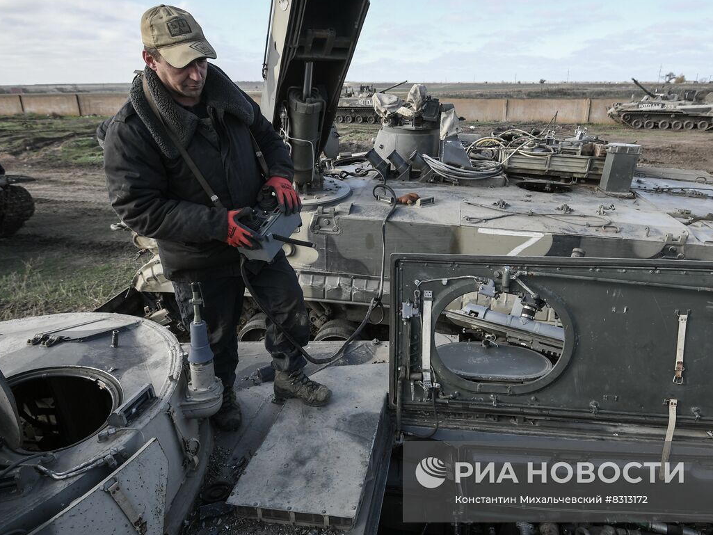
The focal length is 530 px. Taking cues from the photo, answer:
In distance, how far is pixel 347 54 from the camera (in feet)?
17.2

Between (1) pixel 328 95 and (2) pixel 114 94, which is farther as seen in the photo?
(2) pixel 114 94

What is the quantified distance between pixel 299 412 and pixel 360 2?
150 inches

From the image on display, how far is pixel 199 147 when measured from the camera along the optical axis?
2.70 metres

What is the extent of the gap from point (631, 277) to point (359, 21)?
3.74 metres

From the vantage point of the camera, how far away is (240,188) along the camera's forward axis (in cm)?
283

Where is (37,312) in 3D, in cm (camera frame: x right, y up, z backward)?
(-395, -56, -702)

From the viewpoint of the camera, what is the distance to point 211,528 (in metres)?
2.27

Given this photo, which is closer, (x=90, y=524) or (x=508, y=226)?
(x=90, y=524)

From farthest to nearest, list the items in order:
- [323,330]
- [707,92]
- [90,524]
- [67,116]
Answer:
[67,116], [707,92], [323,330], [90,524]

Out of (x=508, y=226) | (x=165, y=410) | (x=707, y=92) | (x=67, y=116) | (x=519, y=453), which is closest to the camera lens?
(x=165, y=410)

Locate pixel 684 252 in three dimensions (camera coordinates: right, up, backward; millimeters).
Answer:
(2839, 133, -4380)

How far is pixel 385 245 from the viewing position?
16.8 ft

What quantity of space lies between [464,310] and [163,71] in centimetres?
320

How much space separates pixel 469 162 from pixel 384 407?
4.20 meters

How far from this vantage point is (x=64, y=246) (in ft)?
33.0

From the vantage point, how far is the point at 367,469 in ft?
7.86

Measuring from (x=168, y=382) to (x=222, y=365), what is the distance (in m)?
0.73

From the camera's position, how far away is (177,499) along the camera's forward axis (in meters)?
2.36

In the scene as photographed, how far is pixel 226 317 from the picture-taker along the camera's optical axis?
309cm

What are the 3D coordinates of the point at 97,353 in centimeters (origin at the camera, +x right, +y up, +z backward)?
(-121, -41, -261)

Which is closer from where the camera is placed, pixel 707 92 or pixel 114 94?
pixel 707 92

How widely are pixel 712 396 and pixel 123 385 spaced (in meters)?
2.73
